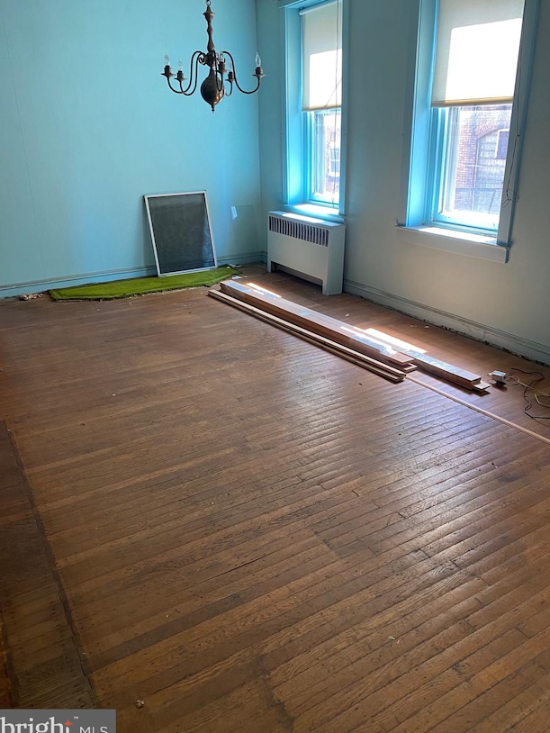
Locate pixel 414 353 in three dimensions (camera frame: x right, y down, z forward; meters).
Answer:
(1.06, -0.10, 4.34)

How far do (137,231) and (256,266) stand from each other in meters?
1.54

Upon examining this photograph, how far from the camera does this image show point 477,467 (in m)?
2.97

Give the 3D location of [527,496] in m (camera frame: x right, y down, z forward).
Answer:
(1.22, 0.63, 2.73)

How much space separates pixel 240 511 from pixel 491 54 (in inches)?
146

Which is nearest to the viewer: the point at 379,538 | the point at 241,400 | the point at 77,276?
the point at 379,538

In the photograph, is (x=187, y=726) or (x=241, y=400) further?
(x=241, y=400)

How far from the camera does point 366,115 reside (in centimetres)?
530

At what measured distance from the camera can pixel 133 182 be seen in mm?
6361

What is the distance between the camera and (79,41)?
5.70m

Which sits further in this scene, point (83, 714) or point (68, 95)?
point (68, 95)

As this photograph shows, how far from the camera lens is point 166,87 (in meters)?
6.27

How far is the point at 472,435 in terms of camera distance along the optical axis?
328 cm

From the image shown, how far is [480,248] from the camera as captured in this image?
4426 mm

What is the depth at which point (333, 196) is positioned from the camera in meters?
6.29

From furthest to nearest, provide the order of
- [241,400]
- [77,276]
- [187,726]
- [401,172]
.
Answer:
[77,276]
[401,172]
[241,400]
[187,726]

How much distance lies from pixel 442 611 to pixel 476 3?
4.22m

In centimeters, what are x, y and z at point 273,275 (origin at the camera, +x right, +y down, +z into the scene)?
(-2, -109, 680)

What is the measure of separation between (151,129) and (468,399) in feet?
15.3

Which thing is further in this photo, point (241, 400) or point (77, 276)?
point (77, 276)

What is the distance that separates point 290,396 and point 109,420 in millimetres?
1157

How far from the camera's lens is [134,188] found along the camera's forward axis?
251 inches

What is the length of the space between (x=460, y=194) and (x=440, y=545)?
3.30 metres
